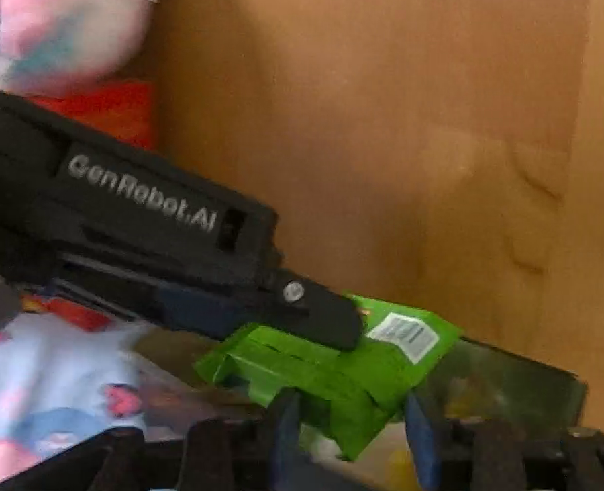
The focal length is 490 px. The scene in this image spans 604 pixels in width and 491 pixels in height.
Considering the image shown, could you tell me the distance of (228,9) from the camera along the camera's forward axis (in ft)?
1.193

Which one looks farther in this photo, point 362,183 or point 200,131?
point 200,131

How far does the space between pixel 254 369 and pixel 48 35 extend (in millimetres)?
291

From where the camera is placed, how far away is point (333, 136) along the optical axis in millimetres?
345

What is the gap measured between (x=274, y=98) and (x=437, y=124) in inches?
5.07

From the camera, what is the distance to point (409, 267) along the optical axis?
34.5cm

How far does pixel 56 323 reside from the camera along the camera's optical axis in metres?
0.405

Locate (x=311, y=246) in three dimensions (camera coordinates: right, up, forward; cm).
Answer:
(0.7, -0.1, 38.6)

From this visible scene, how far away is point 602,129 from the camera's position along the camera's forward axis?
0.236 metres

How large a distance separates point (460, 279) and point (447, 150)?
0.289 ft

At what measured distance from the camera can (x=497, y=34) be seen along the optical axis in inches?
10.00

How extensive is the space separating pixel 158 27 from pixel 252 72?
0.398 ft

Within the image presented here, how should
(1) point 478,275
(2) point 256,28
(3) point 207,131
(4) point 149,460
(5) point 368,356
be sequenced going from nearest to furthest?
(4) point 149,460, (5) point 368,356, (1) point 478,275, (2) point 256,28, (3) point 207,131

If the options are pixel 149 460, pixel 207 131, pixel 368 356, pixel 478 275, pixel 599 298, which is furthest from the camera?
pixel 207 131

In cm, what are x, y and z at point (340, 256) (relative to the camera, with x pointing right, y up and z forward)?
(2.9, -0.8, 37.4)

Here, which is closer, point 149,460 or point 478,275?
point 149,460

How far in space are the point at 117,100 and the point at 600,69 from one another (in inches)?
13.08

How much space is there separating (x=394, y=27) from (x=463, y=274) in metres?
0.168

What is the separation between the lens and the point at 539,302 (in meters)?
0.298

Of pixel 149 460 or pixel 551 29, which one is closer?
pixel 149 460

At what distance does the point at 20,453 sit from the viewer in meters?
0.256

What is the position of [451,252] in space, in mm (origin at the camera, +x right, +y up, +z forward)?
(99, -4, 323)

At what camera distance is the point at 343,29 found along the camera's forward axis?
1.027ft
